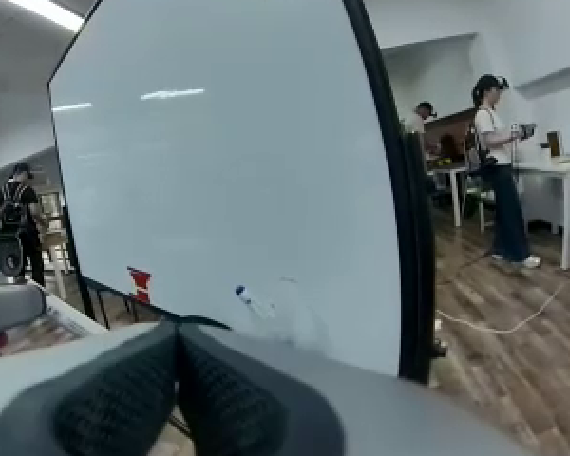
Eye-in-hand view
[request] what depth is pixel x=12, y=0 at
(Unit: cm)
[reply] 106.8 cm.
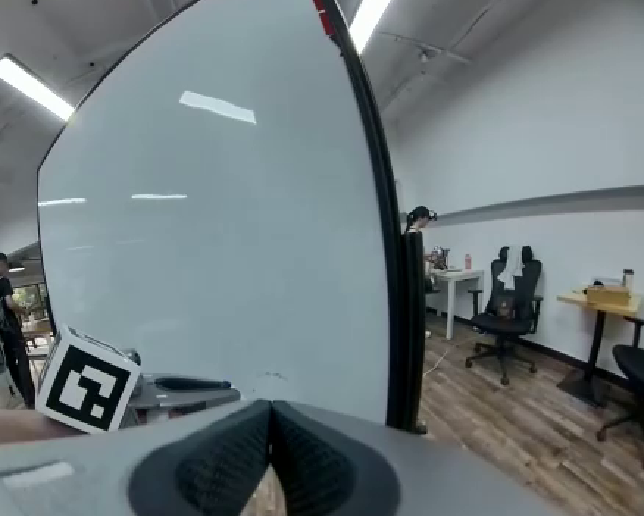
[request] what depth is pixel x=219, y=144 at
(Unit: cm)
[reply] 29.0 cm.
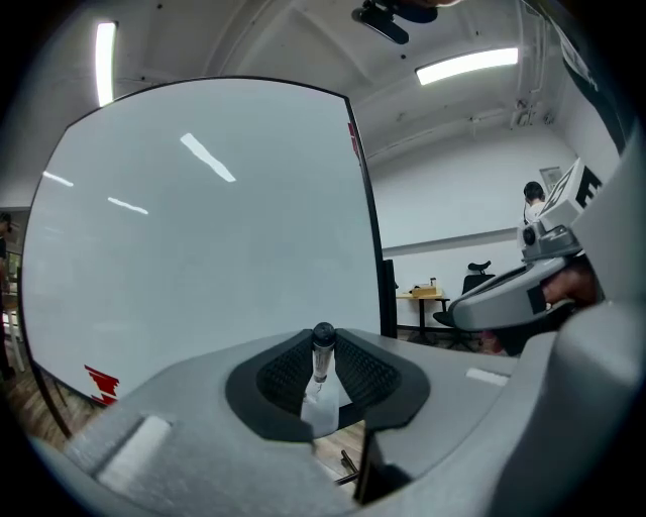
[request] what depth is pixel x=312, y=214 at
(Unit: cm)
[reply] 28.7 cm.
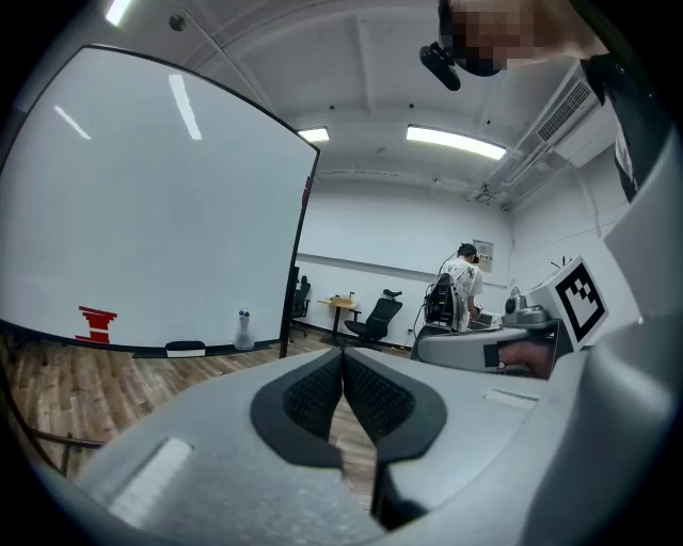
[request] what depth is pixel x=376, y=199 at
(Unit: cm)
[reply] 300.1 cm.
